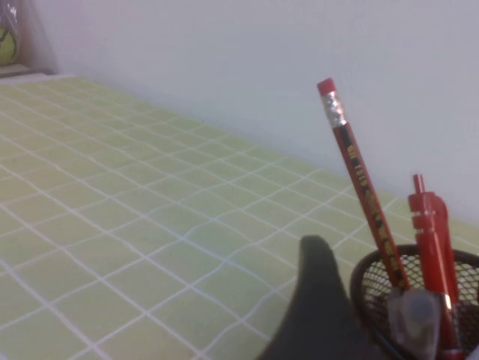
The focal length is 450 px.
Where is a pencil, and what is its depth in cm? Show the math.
Position in the image: (359, 180)
Endpoints: (323, 80), (402, 290)
Span in pixels = √((402 - 323)² + (290 - 80)²) = 224 px
Physical span ≈ 9.9 cm
Depth = focal length · physical span / span in pixels = 450 · 9.9 / 224 = 19.9 cm
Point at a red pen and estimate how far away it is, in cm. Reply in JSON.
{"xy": [430, 224], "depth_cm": 20.8}
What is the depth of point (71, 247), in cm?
36.0
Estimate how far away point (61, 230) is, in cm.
38.0
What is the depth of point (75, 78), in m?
0.84
